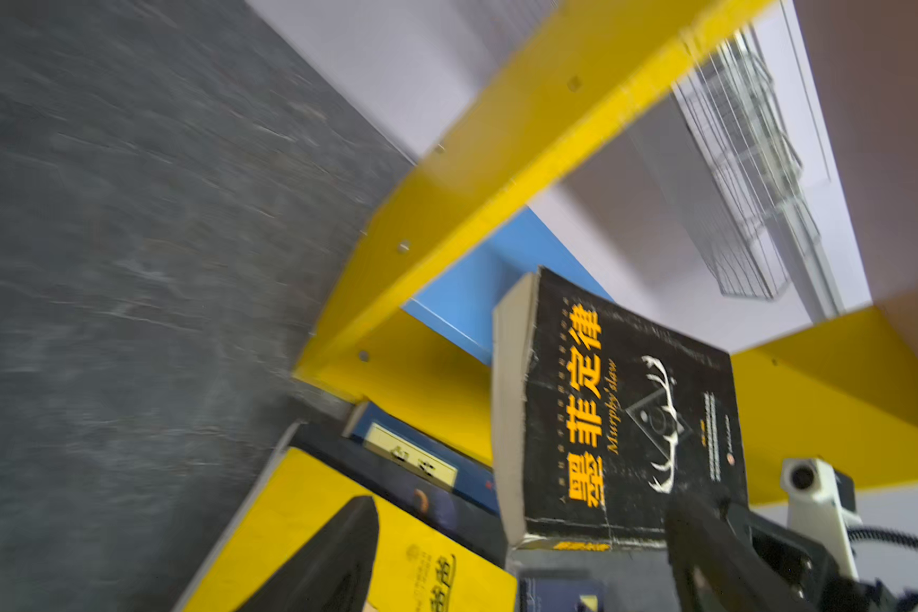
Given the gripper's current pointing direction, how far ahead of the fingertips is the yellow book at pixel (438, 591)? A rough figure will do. approx. 0.08m
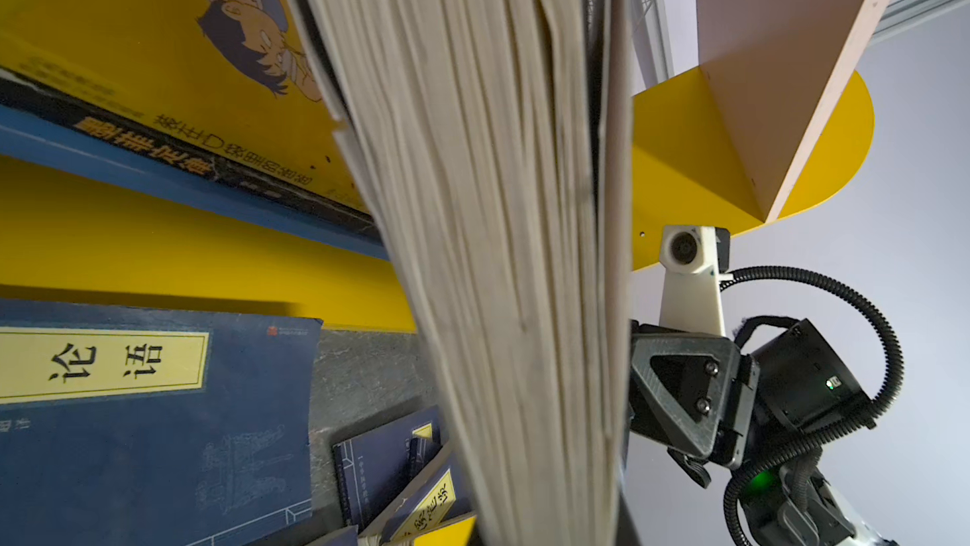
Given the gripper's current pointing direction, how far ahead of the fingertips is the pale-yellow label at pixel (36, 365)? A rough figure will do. approx. 0.09m
